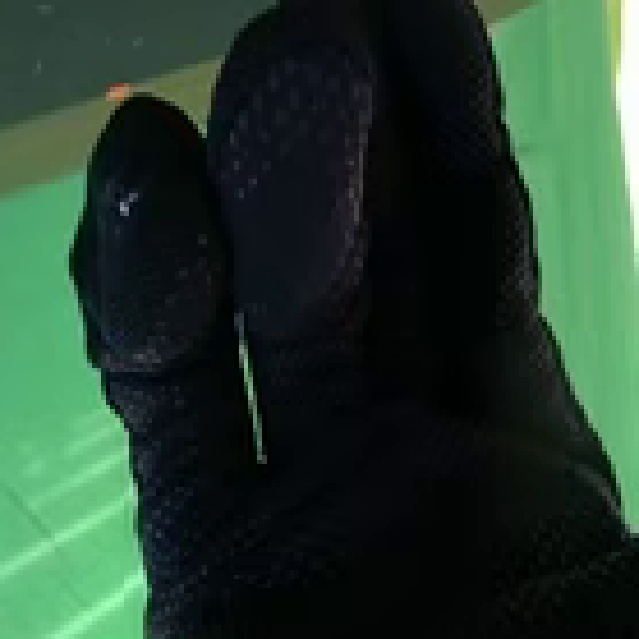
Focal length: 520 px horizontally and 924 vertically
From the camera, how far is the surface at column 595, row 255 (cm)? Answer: 99 cm
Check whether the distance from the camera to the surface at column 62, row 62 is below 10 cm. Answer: no
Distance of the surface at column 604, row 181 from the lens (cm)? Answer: 102 cm
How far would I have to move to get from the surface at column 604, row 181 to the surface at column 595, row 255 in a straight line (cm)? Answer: 10 cm
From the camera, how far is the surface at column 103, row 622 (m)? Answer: 0.79 m
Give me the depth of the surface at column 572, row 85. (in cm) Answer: 99 cm
